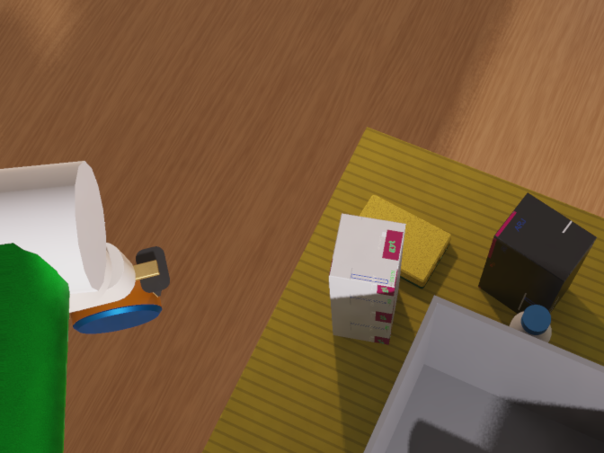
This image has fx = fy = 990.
Depth reading at the box seen at 366,278 (cm)?
102
Point 267,301 is how far from the camera (cm)?
211
Guess how far point 76,371 is from the lens. Give it in cm.
207
As seen in the photo, which lies farther from the camera: point 513,408 or point 137,13?
point 137,13
In this picture, how far from the camera is point 479,309 (cm)?
120
